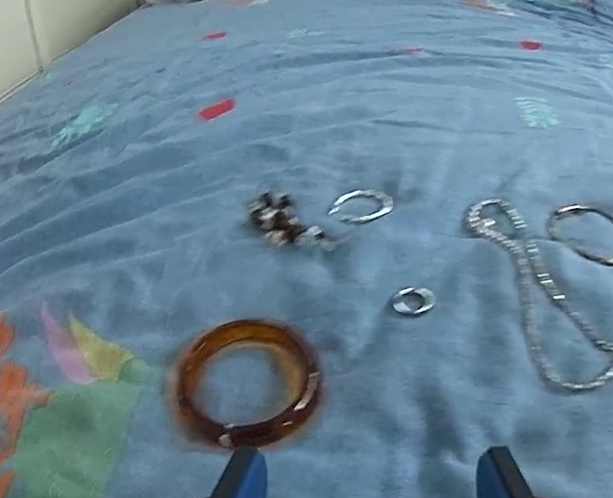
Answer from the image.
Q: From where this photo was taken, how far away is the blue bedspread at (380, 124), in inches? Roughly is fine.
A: 18 inches
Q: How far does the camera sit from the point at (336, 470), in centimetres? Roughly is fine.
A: 21 centimetres
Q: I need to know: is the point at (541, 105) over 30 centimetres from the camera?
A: yes
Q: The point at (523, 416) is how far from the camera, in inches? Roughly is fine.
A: 9 inches
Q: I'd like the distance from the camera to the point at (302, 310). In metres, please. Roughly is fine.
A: 0.29 metres
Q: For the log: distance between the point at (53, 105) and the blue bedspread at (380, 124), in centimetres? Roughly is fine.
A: 50 centimetres
